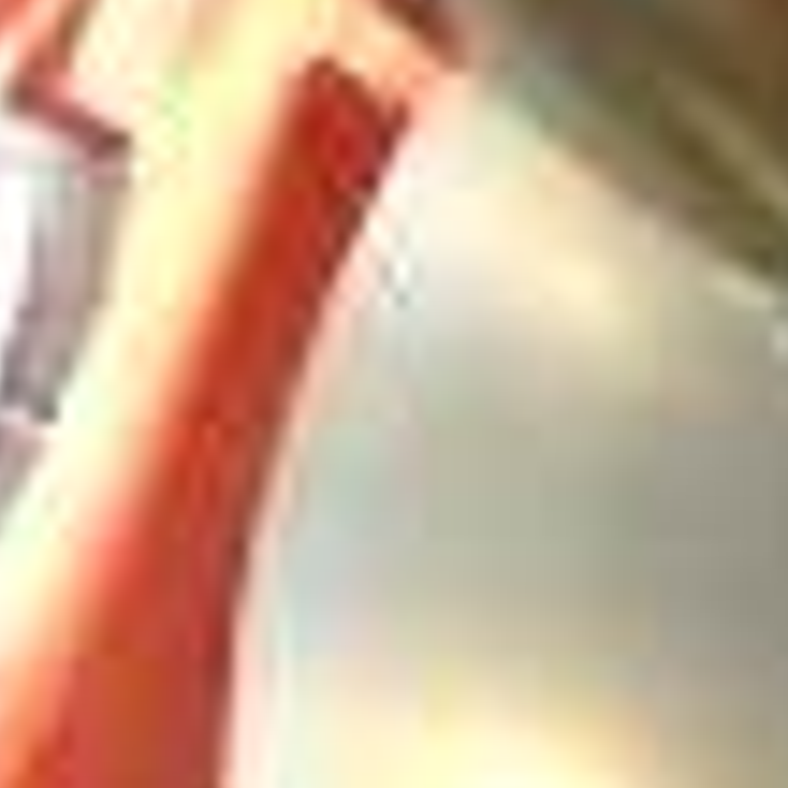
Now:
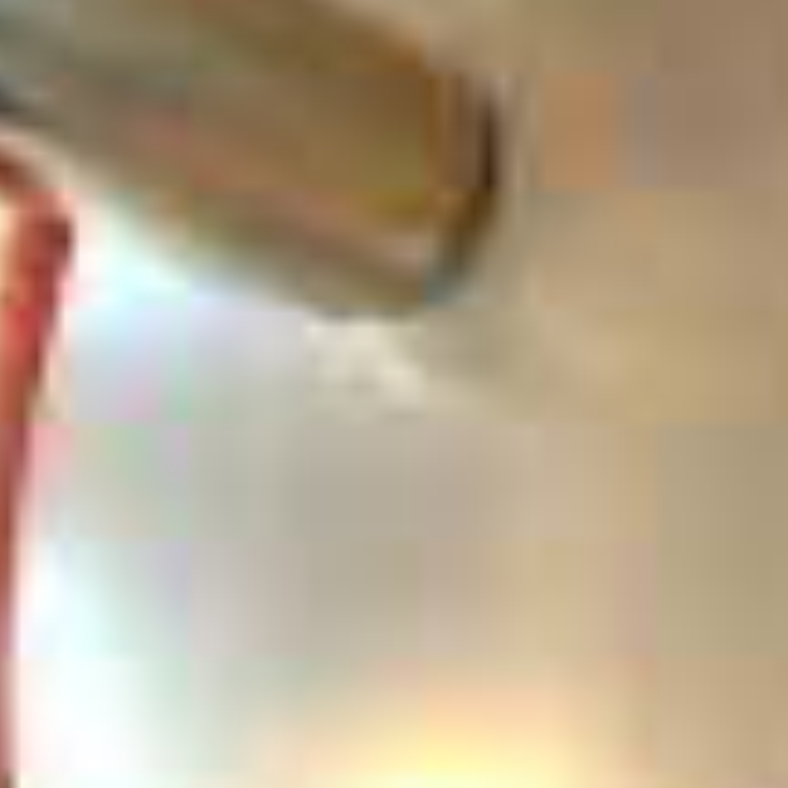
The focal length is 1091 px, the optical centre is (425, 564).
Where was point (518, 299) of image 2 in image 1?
out of view
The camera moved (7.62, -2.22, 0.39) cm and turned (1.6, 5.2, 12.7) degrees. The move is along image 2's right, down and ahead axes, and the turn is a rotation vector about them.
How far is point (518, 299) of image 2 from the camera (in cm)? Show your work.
Same point in image 1: out of view, so can't triangulate
Depth by eye ≈ 34.1 cm
